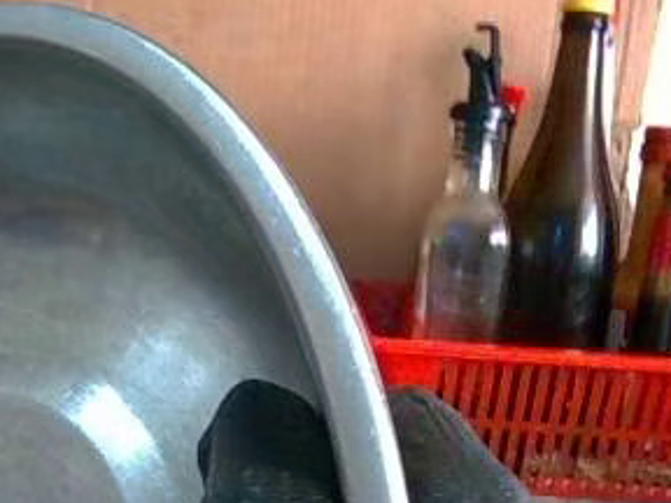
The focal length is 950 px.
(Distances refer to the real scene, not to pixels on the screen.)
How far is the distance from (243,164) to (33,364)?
0.233 ft

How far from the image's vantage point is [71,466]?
129 mm

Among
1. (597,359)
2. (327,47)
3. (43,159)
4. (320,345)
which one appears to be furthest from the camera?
(327,47)

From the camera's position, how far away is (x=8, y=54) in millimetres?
118

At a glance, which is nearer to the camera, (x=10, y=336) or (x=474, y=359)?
(x=10, y=336)

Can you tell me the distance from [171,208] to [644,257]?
473 millimetres

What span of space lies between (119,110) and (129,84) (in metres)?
0.015

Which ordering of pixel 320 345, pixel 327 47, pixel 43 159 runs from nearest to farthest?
pixel 320 345 → pixel 43 159 → pixel 327 47

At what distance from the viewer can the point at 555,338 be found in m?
0.546

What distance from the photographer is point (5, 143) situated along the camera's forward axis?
13.7cm

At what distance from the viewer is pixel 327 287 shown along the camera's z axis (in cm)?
7.8

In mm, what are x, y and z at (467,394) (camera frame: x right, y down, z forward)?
(68, 75, 496)

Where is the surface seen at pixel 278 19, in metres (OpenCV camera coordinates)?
(-0.042, -0.166, 0.697)

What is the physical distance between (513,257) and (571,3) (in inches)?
5.73

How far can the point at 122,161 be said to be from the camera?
127 mm

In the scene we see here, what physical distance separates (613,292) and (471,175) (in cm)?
11.2

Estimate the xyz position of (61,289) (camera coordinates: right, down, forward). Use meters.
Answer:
(-0.042, 0.006, 0.142)

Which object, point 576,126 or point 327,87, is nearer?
point 576,126

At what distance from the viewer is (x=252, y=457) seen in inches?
2.92

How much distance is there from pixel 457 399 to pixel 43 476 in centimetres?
38.5

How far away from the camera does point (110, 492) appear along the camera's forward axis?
0.124 metres

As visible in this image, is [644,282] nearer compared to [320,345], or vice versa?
[320,345]

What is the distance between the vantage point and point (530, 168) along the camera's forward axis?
0.569 m
